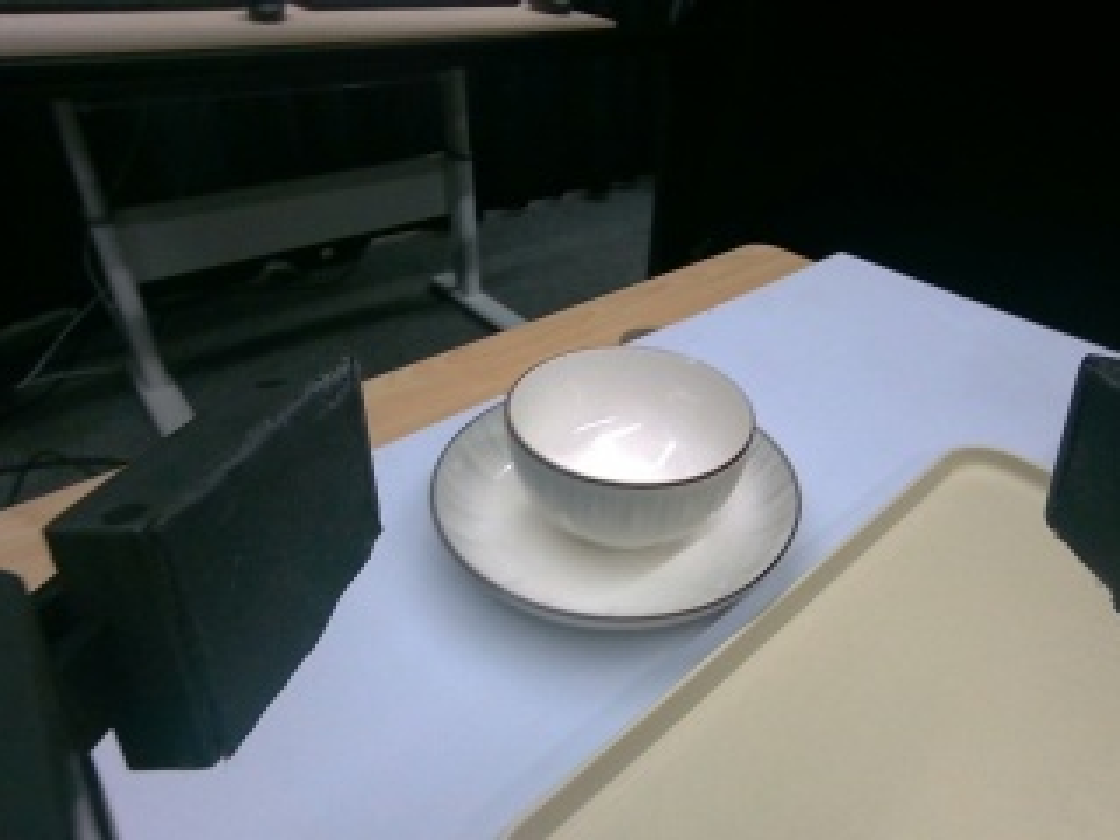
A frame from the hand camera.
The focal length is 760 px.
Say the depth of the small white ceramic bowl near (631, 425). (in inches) Depth: 15.4 in.
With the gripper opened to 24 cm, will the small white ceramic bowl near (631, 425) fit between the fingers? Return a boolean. true
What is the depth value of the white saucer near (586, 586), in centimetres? Somewhere near 34.6 cm.
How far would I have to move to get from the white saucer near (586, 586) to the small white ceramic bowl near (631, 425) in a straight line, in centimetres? About 8.8 cm.
